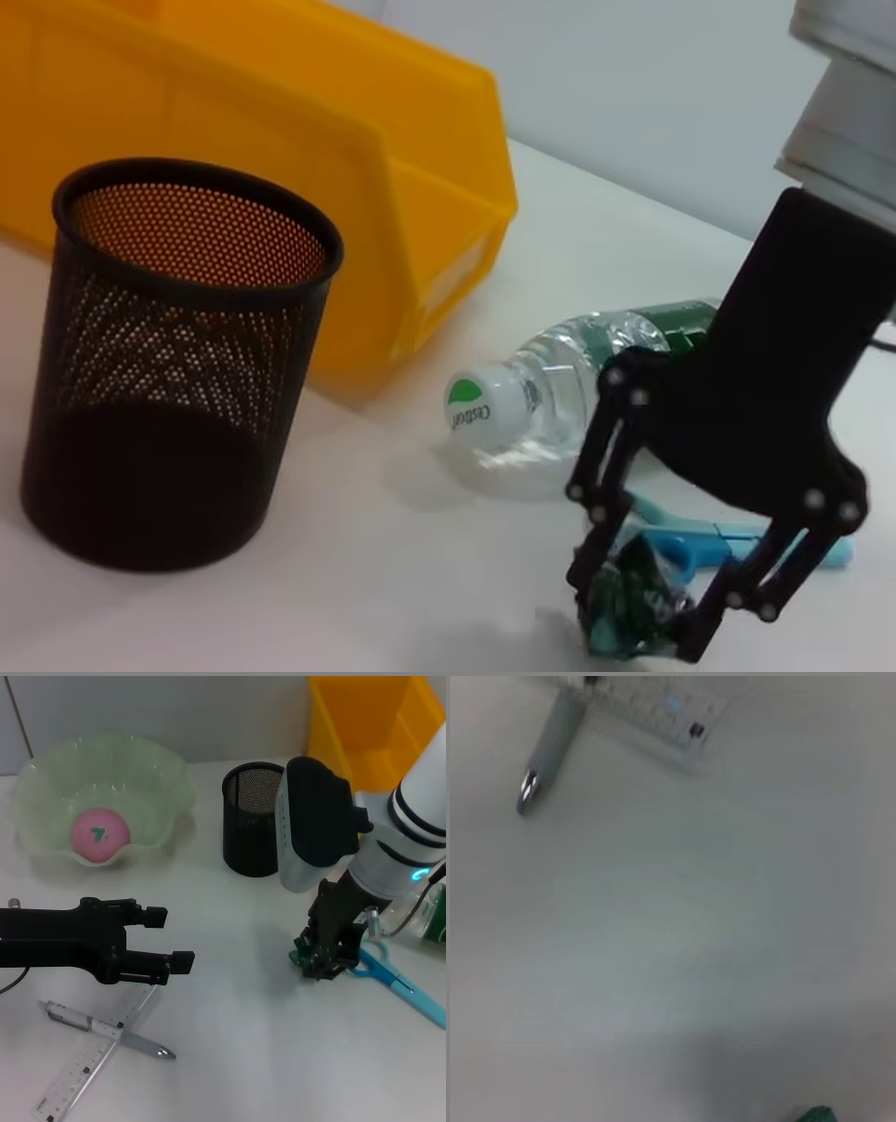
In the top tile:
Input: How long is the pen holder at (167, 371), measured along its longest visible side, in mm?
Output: 129 millimetres
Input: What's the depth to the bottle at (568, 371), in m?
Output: 0.414 metres
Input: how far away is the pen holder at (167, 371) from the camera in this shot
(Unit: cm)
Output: 28.8 centimetres
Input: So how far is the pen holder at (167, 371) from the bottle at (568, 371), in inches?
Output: 6.8 inches
